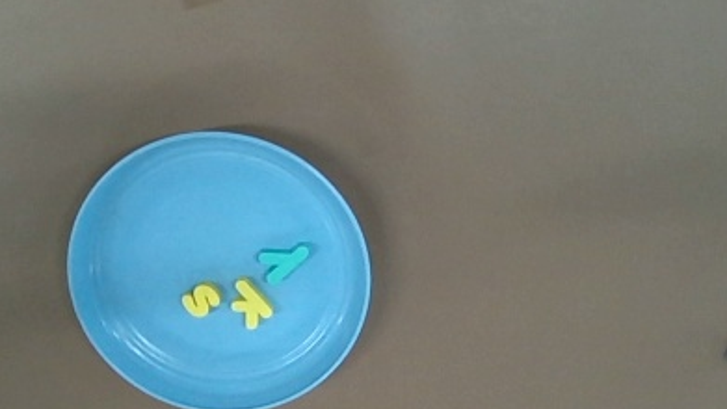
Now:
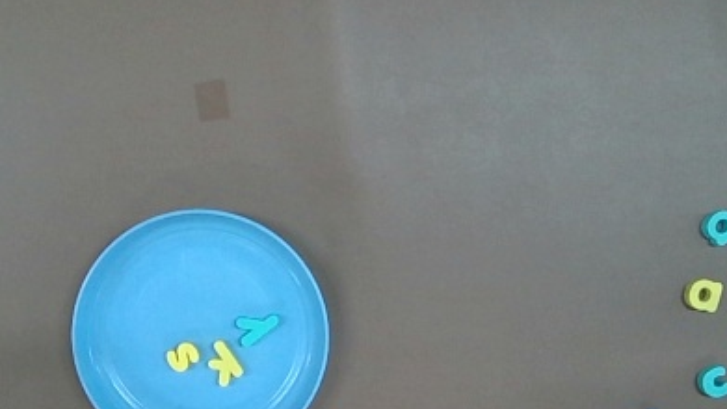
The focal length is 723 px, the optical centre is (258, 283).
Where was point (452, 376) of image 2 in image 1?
[523, 297]
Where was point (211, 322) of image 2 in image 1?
[230, 258]
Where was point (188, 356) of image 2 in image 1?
[207, 298]
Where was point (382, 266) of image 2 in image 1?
[432, 175]
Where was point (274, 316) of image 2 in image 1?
[303, 247]
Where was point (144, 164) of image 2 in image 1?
[123, 74]
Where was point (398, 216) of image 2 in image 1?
[452, 110]
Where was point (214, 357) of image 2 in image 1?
[238, 299]
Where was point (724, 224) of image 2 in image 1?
out of view
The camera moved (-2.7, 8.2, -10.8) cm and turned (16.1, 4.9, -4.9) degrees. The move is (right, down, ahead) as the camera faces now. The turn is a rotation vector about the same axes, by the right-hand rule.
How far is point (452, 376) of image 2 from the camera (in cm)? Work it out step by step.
Match in image 1: (523, 297)
Lens distortion: small
Without the rotation = (523, 297) rotated by (-16.1, -4.9, 4.9) degrees = (455, 525)
Parallax in y = 525 − 376 = 149 px
Pixels from centre = 525 − 283 = 242 px
Depth = (focal length × move down − pixels from centre × move ahead) ÷ parallax = (723 × 8.2 − 242 × (-10.8)) ÷ 149 = (5928.6 − (-2613.6)) ÷ 149 = 8542.2 ÷ 149 = 57.3 cm
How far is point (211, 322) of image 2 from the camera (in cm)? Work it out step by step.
Match in image 1: (230, 258)
Lens distortion: small
Without the rotation = (230, 258) rotated by (-16.1, -4.9, 4.9) degrees = (159, 460)
Parallax in y = 460 − 322 = 138 px
Pixels from centre = 460 − 283 = 177 px
Depth = (focal length × move down − pixels from centre × move ahead) ÷ parallax = (723 × 8.2 − 177 × (-10.8)) ÷ 138 = (5928.6 − (-1911.6)) ÷ 138 = 7840.2 ÷ 138 = 56.8 cm
